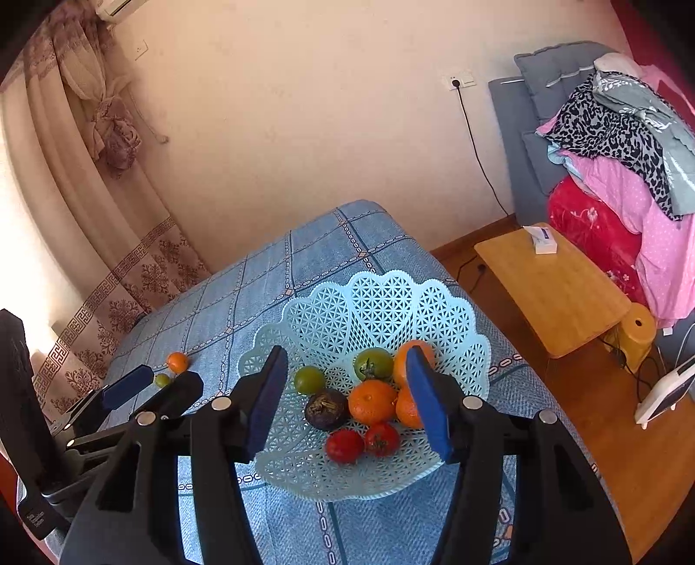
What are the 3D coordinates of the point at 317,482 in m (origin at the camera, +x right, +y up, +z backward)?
(-0.019, -0.135, -0.146)

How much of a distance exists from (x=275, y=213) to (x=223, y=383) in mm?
998

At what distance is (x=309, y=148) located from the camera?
1054 millimetres

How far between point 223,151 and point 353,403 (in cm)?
118.1

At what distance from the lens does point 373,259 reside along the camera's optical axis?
1.267 feet

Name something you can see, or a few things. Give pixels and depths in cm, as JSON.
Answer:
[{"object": "basket", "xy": [382, 300], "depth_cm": 27.3}]

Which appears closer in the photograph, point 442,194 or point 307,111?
point 307,111

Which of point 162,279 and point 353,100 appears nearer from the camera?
point 162,279

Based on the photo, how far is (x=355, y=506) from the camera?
0.486 ft

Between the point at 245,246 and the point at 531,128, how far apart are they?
1583 mm

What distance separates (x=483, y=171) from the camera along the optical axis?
3.932 ft

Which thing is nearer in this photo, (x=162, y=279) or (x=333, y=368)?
(x=333, y=368)

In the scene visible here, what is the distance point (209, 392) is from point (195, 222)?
1086mm

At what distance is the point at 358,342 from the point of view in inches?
10.88

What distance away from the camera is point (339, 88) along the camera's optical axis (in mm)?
919

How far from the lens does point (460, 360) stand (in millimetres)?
192

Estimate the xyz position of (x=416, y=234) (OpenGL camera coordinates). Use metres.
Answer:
(0.377, 0.263, -1.355)

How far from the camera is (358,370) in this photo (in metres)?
0.220
